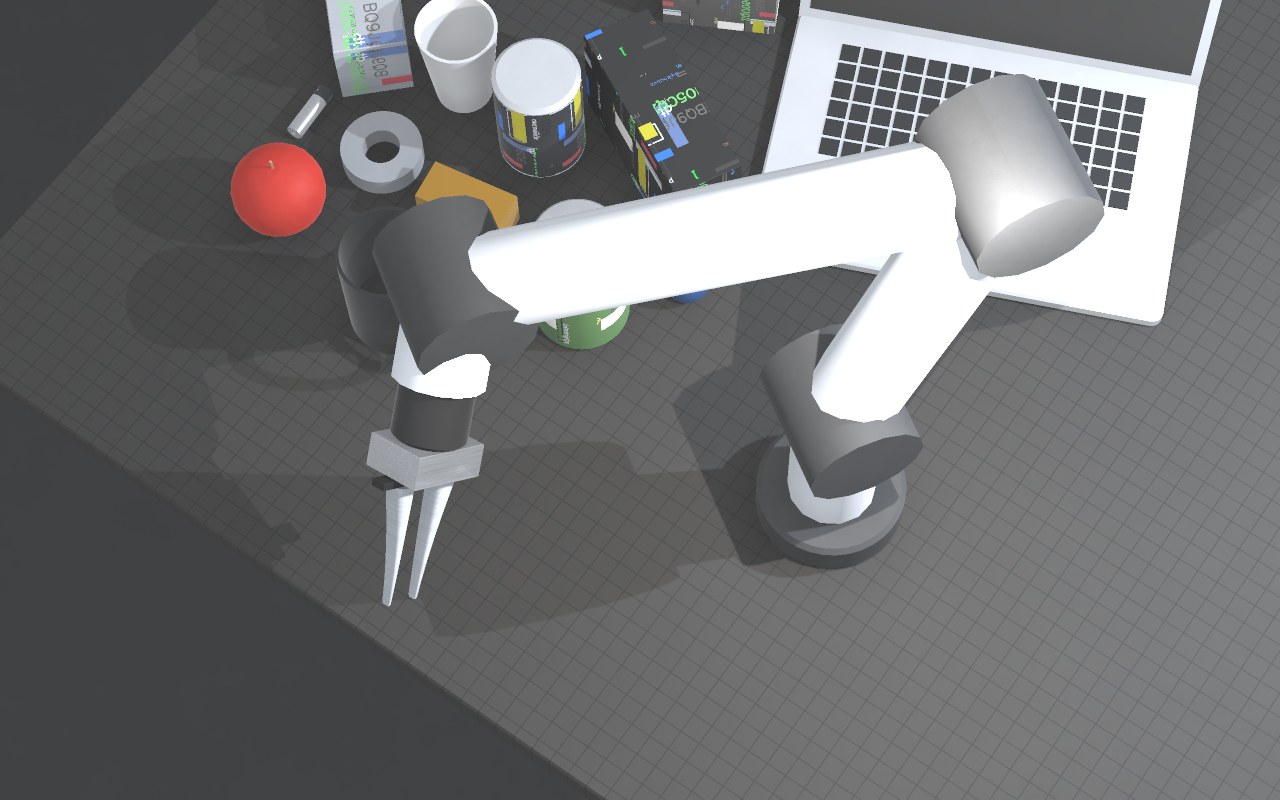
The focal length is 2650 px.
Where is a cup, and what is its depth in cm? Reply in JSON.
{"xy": [458, 51], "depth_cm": 227.8}
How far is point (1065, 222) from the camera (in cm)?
169.7
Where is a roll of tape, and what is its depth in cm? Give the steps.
Pixel: (376, 133)
Opposite edges: (342, 159), (422, 145)
Span in the image = √((422 - 342)² + (159 - 145)²) = 81 px
True span ≈ 6.8 cm
Distance from the camera = focal length × true span / span in the image = 2650 × 6.8 / 81 = 222.5 cm
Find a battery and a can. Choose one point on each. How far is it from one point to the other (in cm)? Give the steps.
Battery: pixel (310, 111), depth ≈ 226.7 cm
Can: pixel (539, 107), depth ≈ 215.2 cm
Difference in the image plane ≈ 20.1 cm
Depth difference = 226.7 - 215.2 = 11.5 cm
Distance = √(difference in the image plane² + depth difference²) = √(20.1² + 11.5²) = 23.2 cm
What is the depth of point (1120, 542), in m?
2.10
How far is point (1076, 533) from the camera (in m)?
2.11
